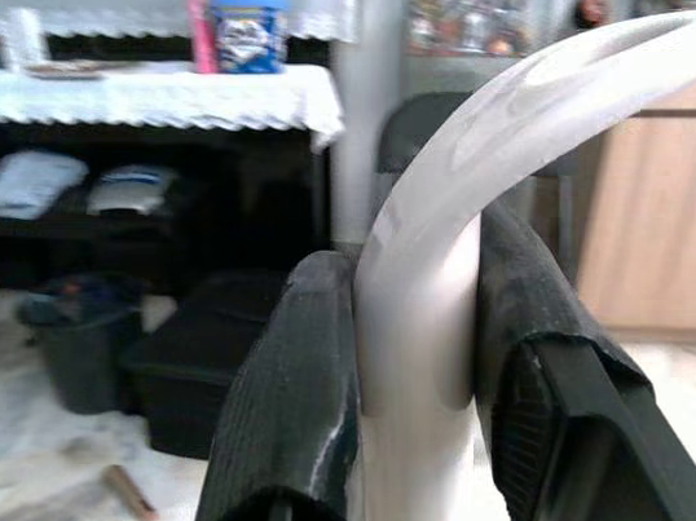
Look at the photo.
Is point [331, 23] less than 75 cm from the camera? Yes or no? No
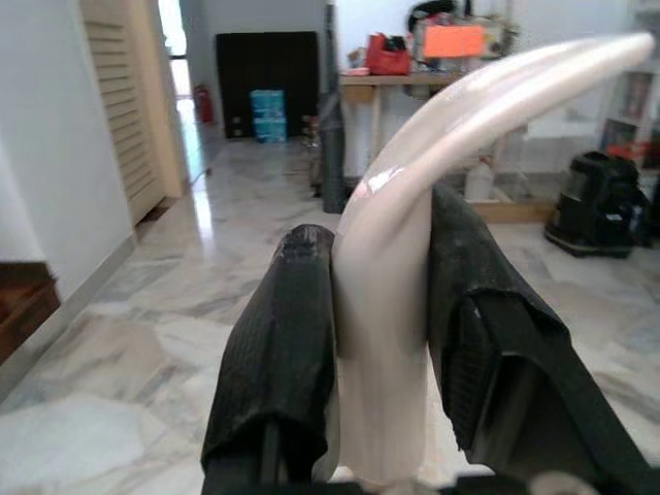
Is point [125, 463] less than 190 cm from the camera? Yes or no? Yes
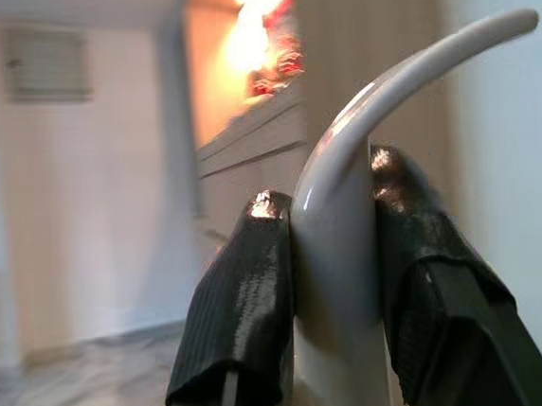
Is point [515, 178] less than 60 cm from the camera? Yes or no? No
